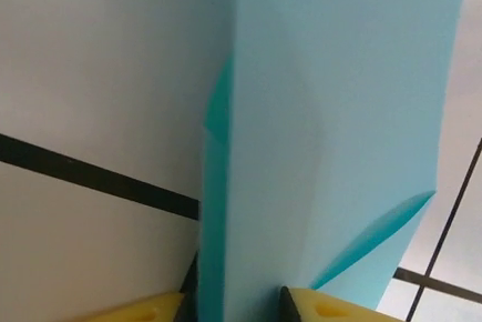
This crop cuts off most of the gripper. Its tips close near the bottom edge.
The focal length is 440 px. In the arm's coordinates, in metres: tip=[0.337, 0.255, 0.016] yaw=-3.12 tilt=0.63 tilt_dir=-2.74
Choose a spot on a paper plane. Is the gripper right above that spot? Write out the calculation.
Paper plane: pixel (347, 102)
Where the gripper would land: (232, 311)
Gap right in the image ≈ 0.035 m
Gap up in the image ≈ 0.041 m
Image right, in the arm's axes = (cos(yaw), sin(yaw)) = (cos(-3.12), sin(-3.12)) = (-1.000, -0.022)
Image up, in the arm's axes = (-sin(yaw), cos(yaw)) = (0.022, -1.000)
Move = gap right × image right + gap up × image up = 0.035 × (-1.000, -0.022) + 0.041 × (0.022, -1.000) = (-0.034, -0.042) m
New position = tip + move = (0.337, 0.255) + (-0.034, -0.042) = (0.303, 0.213) m
Length of the move = √((-0.034)² + (-0.042)²) = 0.054 m
Lined up (within 0.02 m)? 0.054 ≥ 0.02, so no
